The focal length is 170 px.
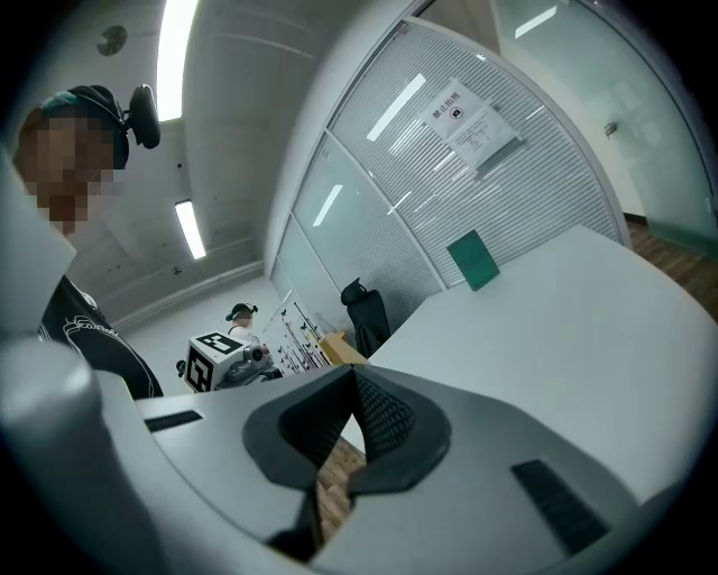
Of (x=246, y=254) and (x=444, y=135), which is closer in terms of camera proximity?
(x=444, y=135)

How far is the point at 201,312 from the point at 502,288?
463.9 centimetres

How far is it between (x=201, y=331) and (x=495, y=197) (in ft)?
15.57

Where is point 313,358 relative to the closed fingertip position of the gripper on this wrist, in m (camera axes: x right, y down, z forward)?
(-0.042, 0.033, 0.073)

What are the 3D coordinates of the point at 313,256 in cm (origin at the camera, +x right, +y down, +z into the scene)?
(-55.7, -34.2, 214.7)

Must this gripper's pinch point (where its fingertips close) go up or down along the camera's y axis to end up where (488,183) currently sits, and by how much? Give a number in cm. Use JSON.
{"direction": "up", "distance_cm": 58.6}

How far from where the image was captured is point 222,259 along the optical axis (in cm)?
341.4

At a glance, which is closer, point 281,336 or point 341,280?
point 281,336

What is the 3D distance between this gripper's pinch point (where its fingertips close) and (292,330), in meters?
0.12

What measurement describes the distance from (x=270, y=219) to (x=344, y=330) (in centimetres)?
222.9

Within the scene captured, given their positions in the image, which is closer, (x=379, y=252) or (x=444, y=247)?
(x=444, y=247)

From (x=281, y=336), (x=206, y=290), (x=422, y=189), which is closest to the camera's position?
(x=281, y=336)

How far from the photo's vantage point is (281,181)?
205.6 centimetres

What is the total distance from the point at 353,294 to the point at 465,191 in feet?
3.66

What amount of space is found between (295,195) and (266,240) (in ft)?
5.40

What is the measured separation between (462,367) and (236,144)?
11.306ft

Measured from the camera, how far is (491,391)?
0.823 ft

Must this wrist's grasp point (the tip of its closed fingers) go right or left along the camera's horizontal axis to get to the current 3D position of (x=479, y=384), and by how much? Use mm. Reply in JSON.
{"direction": "right", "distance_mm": 276}

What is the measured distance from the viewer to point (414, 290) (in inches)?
51.40

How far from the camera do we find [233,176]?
7.489 ft

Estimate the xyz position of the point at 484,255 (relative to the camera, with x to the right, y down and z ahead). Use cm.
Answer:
(62.8, -13.5, 71.6)

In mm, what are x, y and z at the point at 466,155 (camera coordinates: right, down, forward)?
(601, -699, 703)

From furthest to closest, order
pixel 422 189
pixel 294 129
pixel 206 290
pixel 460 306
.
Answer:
pixel 206 290 → pixel 294 129 → pixel 422 189 → pixel 460 306

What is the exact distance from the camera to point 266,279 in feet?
12.95

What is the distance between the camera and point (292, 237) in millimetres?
2378

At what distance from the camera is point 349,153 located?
1.20m

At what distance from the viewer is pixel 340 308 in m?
2.14
